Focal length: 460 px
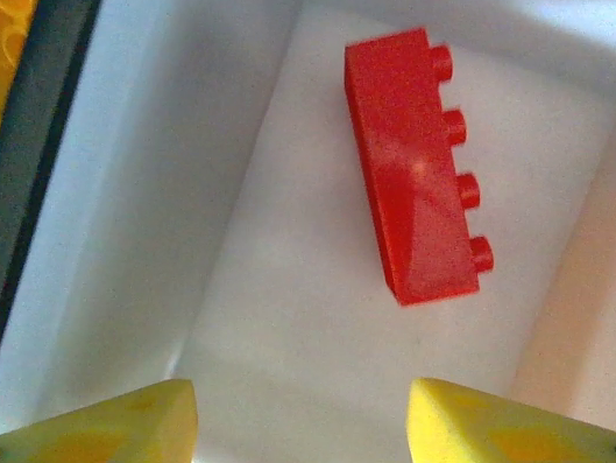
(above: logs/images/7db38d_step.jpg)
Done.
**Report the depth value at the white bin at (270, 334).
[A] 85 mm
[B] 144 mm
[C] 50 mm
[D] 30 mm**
[B]

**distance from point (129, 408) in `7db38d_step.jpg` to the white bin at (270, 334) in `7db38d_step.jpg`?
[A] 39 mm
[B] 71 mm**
[B]

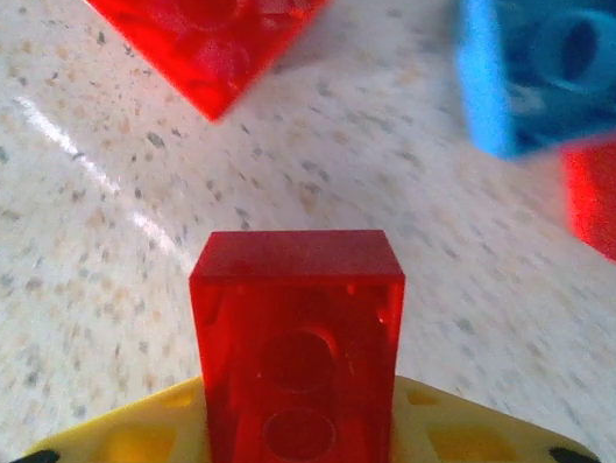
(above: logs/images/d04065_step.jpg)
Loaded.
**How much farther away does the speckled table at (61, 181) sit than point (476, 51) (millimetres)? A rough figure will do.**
24 mm

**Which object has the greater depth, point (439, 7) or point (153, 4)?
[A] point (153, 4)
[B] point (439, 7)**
[B]

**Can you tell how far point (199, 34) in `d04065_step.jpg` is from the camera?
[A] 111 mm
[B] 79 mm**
[B]

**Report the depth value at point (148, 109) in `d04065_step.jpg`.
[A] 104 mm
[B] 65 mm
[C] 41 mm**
[A]

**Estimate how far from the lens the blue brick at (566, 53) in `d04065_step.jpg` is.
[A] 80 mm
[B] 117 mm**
[A]

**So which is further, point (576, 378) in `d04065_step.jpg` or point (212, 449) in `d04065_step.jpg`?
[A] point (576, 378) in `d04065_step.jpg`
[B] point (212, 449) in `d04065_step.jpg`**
[A]

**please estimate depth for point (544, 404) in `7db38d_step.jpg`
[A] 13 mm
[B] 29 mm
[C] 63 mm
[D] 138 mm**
[D]

